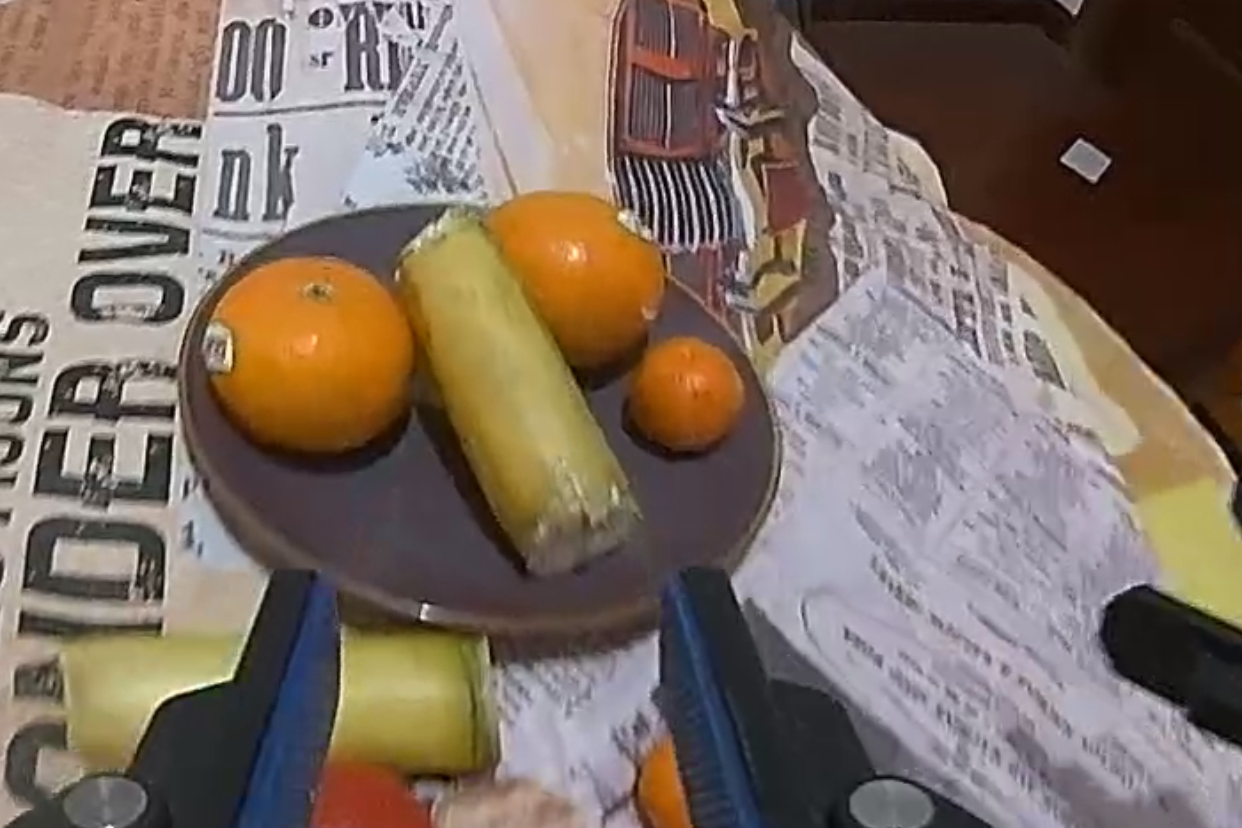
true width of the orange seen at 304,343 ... 63 mm.
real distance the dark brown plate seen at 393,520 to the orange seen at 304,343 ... 59 mm.
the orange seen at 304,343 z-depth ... 308 mm.
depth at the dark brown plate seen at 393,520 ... 319 mm.
